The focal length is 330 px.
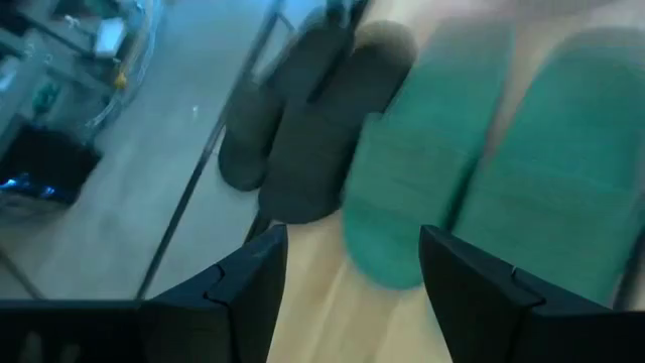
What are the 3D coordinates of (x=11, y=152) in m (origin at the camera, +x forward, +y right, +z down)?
(1.853, -1.799, -0.187)

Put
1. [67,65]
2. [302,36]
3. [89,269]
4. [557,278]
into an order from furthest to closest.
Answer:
1. [67,65]
2. [89,269]
3. [302,36]
4. [557,278]

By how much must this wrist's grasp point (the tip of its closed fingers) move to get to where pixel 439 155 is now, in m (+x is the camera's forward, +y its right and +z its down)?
(0.140, 0.077, -0.042)

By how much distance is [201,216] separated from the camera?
174.7cm

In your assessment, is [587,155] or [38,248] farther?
[38,248]

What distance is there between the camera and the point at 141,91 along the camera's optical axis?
2.493 metres

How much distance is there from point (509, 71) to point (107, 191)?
8.163ft

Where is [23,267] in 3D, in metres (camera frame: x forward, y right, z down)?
(2.234, -2.086, 0.569)

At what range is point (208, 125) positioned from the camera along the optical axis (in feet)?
6.677

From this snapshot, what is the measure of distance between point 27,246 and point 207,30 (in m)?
2.013

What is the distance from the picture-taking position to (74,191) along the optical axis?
219.6cm

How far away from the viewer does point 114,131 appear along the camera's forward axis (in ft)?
7.897

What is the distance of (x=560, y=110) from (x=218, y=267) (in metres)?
0.292

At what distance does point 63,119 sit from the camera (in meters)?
2.189

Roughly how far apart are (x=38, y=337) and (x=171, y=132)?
7.753 feet

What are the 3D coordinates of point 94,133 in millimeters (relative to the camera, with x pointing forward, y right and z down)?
(2362, -1690, -378)

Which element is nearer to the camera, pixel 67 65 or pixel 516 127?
pixel 516 127

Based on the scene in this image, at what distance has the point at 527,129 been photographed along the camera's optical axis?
264 mm

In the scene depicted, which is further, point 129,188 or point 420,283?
point 129,188

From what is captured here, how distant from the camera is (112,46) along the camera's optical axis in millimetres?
2710

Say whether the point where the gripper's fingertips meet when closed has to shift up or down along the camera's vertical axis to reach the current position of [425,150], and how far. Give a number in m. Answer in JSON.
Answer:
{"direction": "up", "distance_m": 0.046}

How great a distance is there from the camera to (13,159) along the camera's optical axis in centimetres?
186.7

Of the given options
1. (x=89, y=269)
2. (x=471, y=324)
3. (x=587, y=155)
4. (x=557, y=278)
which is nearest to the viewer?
(x=471, y=324)

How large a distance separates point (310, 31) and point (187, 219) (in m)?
1.595

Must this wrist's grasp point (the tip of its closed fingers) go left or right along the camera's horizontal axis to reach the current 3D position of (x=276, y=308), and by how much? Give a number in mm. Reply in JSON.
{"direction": "left", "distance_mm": 24}

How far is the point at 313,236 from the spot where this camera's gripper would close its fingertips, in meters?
0.406

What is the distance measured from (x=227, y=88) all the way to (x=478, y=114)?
2043mm
